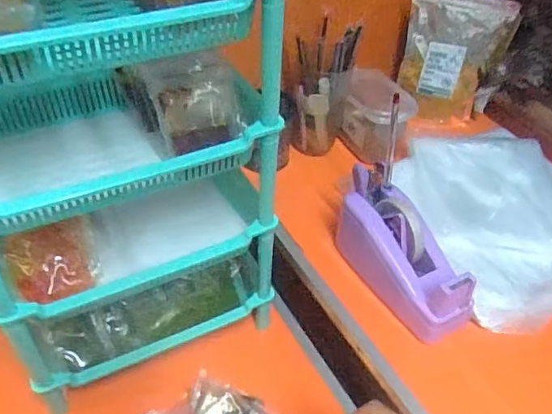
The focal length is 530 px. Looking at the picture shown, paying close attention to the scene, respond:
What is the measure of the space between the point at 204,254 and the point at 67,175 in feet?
0.54

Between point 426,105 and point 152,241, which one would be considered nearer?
point 152,241

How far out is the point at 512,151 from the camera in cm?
79.8

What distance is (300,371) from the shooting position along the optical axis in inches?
27.55

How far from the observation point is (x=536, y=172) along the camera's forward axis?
0.77m

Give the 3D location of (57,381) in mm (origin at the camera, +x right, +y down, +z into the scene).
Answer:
(-245, 196, 589)

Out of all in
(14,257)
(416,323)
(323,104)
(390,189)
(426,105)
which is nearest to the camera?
(14,257)

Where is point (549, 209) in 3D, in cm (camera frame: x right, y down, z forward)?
(37.6, 0.3, 71.8)

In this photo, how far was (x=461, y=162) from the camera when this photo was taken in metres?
0.78

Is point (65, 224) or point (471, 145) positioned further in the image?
point (471, 145)

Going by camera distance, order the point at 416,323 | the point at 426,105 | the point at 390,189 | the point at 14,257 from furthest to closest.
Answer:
1. the point at 426,105
2. the point at 390,189
3. the point at 416,323
4. the point at 14,257

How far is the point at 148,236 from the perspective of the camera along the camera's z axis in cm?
64.6

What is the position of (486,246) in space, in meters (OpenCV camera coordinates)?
(0.272, 0.051, 0.676)

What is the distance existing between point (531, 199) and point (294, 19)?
0.41 metres

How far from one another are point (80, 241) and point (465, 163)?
544 millimetres

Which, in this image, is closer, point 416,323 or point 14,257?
point 14,257

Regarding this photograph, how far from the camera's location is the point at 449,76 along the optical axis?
2.853ft

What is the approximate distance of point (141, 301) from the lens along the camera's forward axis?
2.203 feet

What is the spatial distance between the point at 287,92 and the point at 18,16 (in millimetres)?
482

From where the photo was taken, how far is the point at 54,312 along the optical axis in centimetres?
51.5

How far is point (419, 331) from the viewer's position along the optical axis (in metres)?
0.61

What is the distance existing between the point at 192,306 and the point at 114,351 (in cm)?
11.2

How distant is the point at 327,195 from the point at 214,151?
0.959 ft
